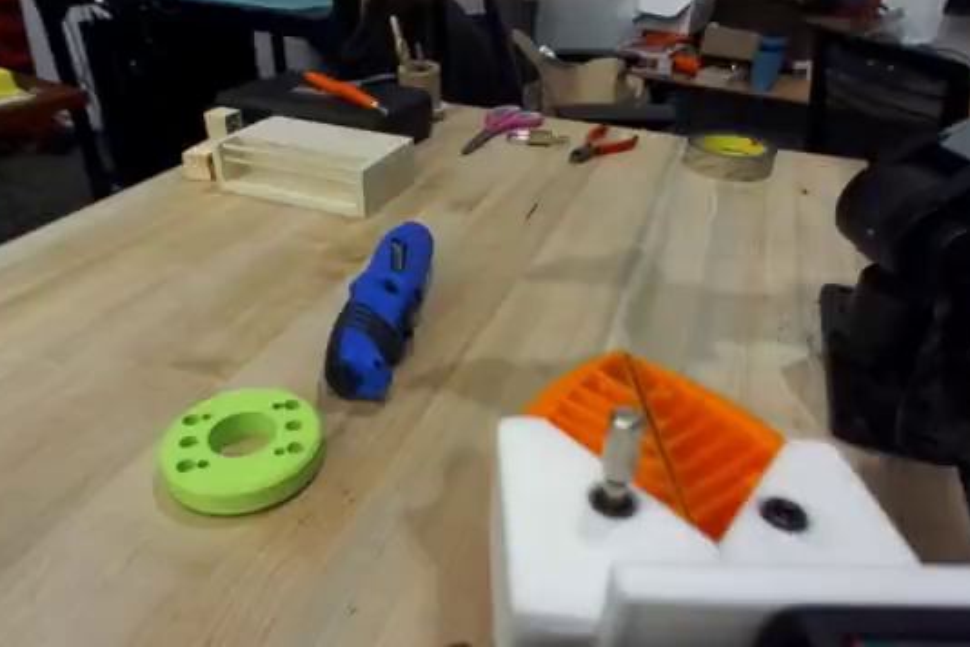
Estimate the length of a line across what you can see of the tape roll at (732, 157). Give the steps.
True span ≈ 9.8 cm
Edges: (688, 151), (772, 163)
Apparent span = √((772 − 688)² + (163 − 151)²) = 85 px
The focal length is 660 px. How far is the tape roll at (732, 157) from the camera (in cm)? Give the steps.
Depth = focal length × true span ÷ apparent span = 660 × 9.8 ÷ 85 = 76.1 cm
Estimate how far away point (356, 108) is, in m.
0.789
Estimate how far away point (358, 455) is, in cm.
39.3
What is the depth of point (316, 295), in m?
0.546
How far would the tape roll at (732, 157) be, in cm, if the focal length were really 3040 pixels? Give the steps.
Depth = focal length × true span ÷ apparent span = 3040 × 9.8 ÷ 85 = 350.5 cm
